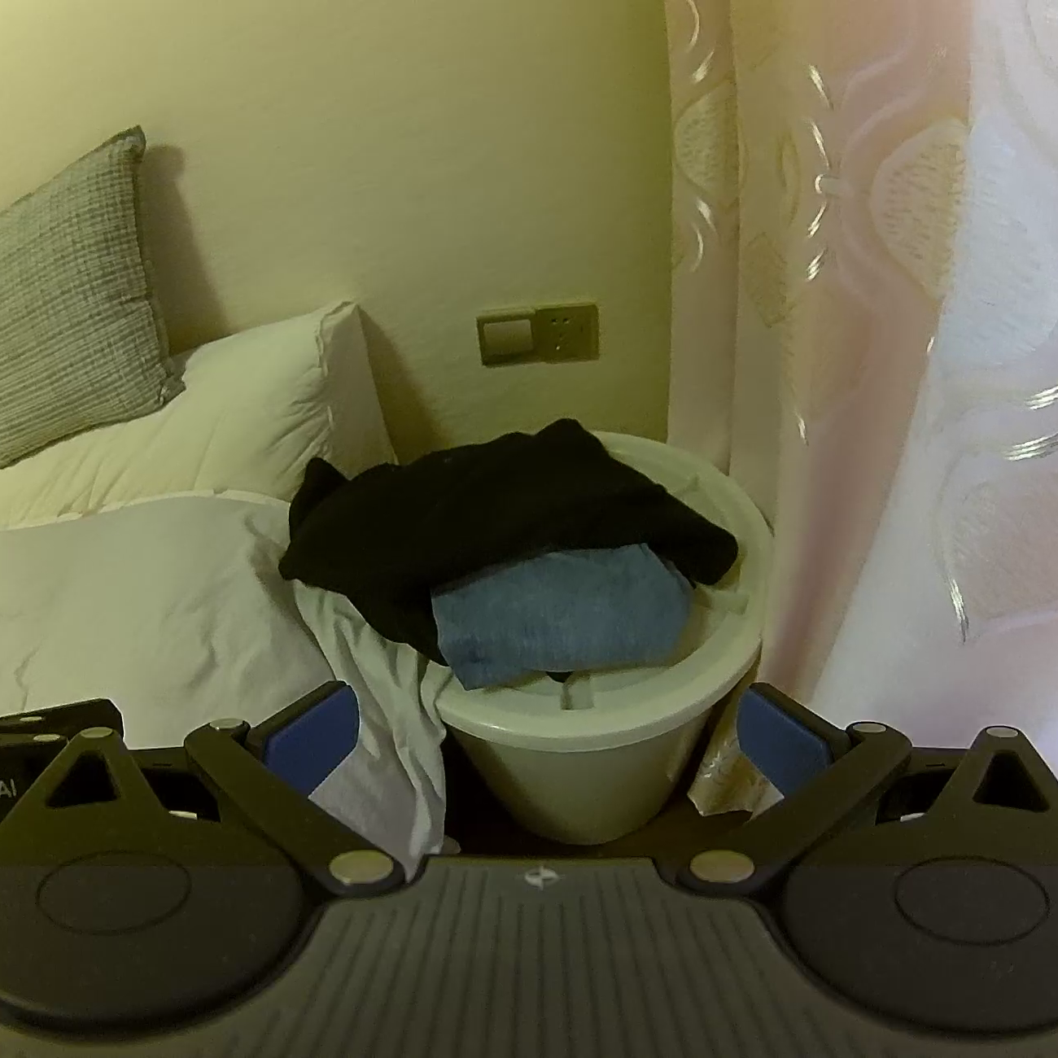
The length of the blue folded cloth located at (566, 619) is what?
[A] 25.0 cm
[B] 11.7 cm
A
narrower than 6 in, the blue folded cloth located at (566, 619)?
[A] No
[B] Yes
B
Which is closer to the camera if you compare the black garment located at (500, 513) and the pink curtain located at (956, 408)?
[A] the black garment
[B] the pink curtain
B
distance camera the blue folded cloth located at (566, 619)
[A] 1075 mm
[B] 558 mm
B
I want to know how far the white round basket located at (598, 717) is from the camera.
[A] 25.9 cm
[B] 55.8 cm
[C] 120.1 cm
B
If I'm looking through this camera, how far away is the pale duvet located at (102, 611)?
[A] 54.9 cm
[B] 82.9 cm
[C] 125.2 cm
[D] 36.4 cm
A
